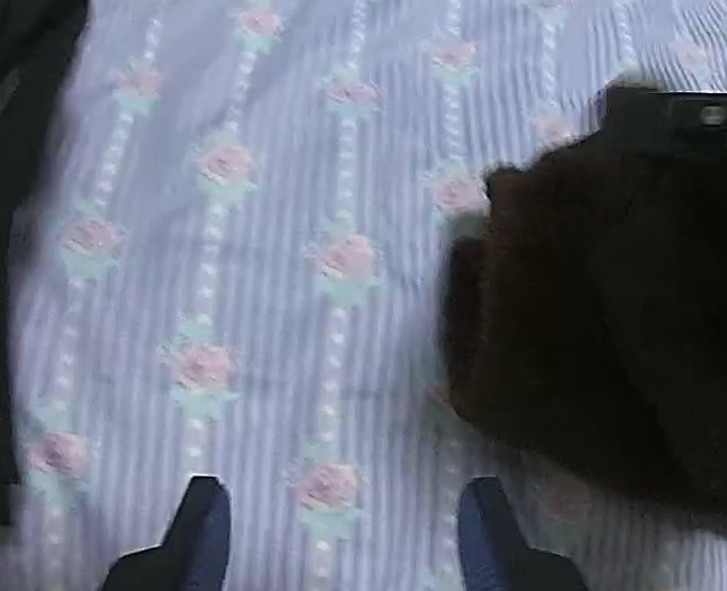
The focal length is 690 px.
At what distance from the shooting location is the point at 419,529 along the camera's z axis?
0.245 m

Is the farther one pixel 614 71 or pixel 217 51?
pixel 614 71

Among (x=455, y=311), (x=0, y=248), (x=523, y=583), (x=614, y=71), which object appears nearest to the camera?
(x=523, y=583)

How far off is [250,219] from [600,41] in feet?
0.737

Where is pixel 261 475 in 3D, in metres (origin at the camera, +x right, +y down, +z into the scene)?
(-0.037, 0.065, 0.241)

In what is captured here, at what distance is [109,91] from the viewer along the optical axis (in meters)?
0.286

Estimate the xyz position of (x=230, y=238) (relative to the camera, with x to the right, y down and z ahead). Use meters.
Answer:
(-0.052, -0.023, 0.270)

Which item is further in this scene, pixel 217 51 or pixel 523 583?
pixel 217 51

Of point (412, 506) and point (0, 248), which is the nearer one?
point (0, 248)

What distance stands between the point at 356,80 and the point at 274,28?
0.049 meters

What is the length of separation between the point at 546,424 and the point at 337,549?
0.088 metres

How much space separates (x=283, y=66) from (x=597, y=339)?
184mm

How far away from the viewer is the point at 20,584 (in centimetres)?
20.9

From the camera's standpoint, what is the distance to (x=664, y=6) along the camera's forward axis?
38.3 centimetres

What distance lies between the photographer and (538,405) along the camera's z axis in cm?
23.8

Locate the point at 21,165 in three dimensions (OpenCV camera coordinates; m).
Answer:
(-0.111, -0.043, 0.204)

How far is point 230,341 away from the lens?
0.255 meters

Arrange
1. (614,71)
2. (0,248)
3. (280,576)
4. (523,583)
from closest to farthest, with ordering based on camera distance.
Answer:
1. (523,583)
2. (0,248)
3. (280,576)
4. (614,71)

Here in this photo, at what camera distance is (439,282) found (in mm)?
279

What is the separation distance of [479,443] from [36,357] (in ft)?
0.563

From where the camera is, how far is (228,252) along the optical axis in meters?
0.267

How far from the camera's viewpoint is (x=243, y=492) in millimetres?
237

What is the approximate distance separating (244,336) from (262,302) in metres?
0.015
